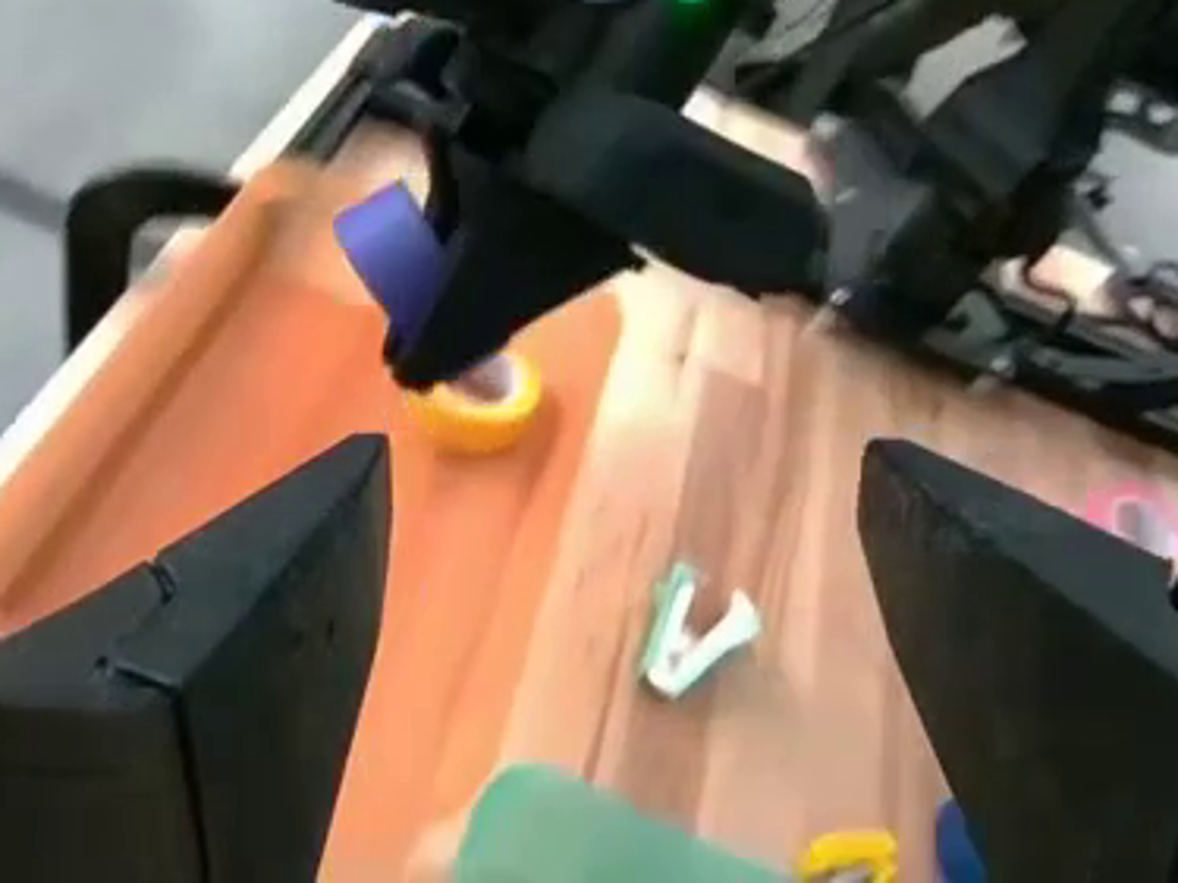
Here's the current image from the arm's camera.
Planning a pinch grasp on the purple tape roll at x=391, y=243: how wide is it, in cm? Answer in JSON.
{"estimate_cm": 2.5}

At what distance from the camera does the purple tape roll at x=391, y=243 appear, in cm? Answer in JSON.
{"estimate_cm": 29.8}

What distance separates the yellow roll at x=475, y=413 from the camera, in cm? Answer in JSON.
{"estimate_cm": 47.6}

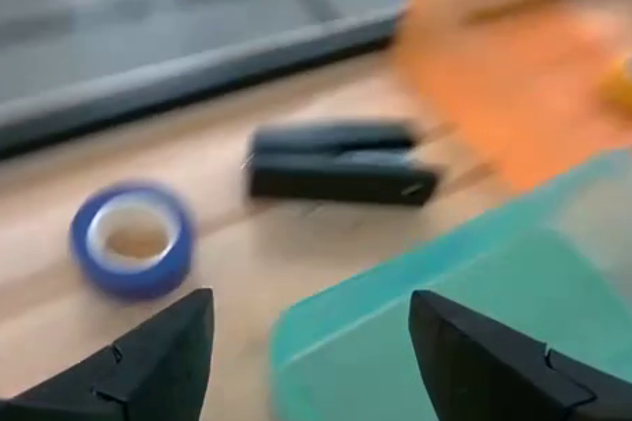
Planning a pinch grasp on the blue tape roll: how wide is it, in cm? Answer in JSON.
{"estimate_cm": 6.1}

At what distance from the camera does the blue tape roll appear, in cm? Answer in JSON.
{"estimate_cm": 22.3}

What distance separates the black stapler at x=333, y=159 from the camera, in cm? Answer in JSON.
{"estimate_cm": 27.4}

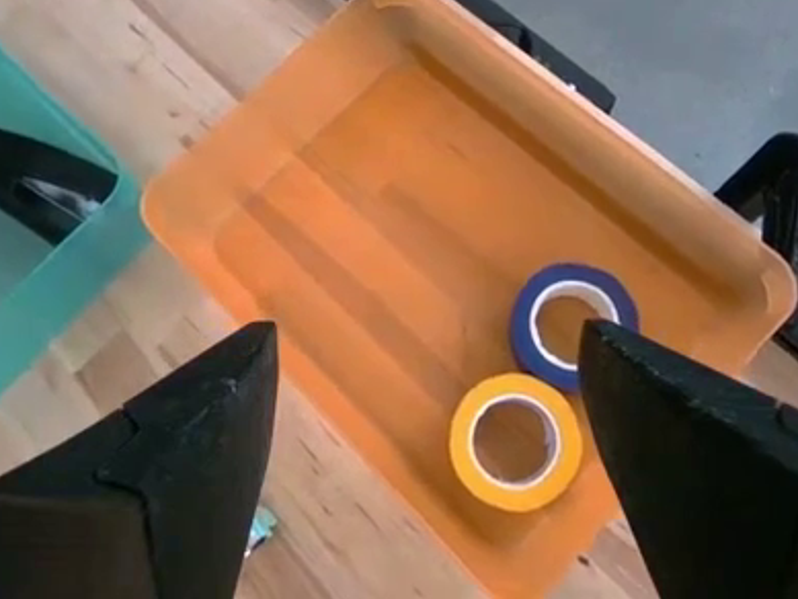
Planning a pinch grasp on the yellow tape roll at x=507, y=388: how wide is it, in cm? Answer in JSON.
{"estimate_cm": 6.0}

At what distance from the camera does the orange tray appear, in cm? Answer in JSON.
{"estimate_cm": 38.5}

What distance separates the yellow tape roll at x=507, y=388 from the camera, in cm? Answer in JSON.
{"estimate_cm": 31.8}

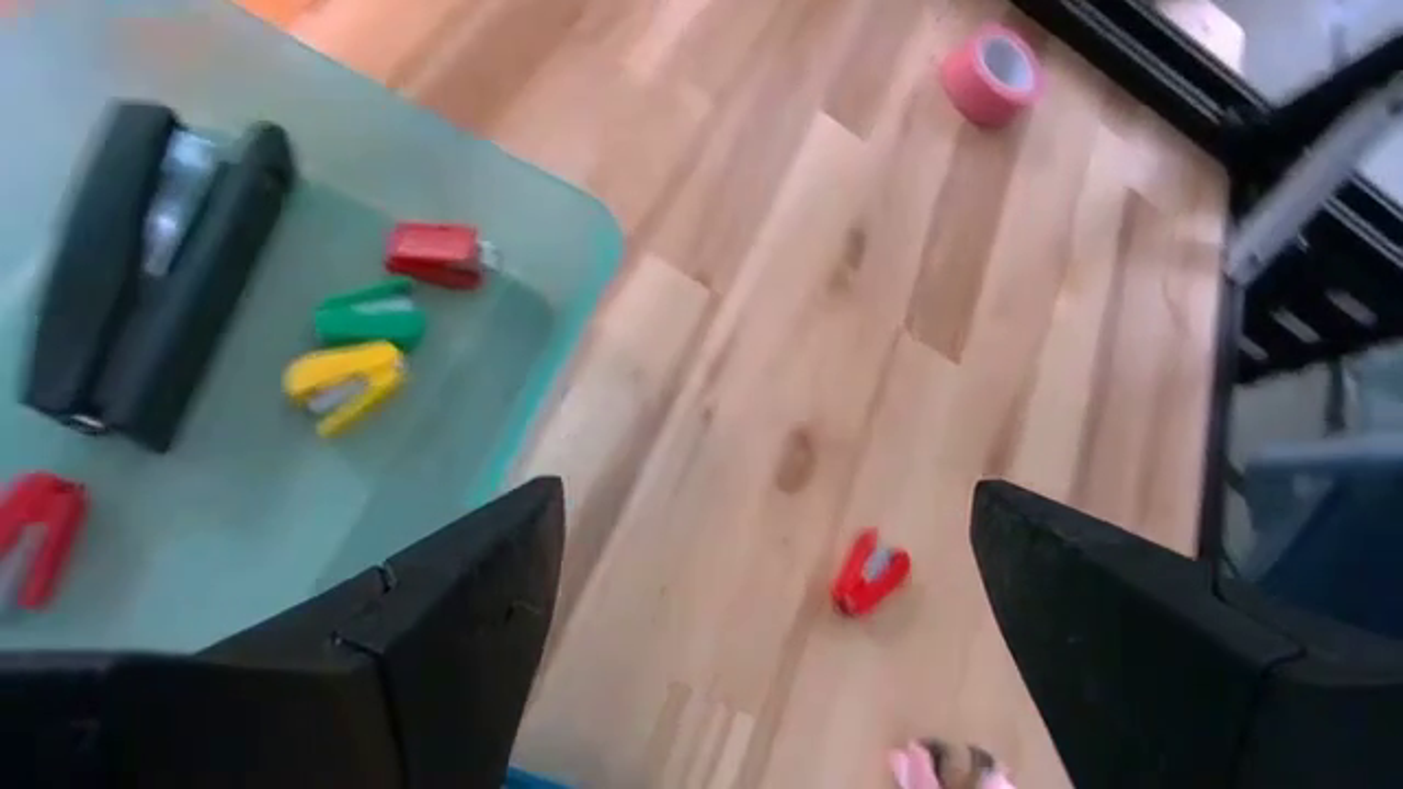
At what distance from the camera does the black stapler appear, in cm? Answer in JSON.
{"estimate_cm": 24.9}

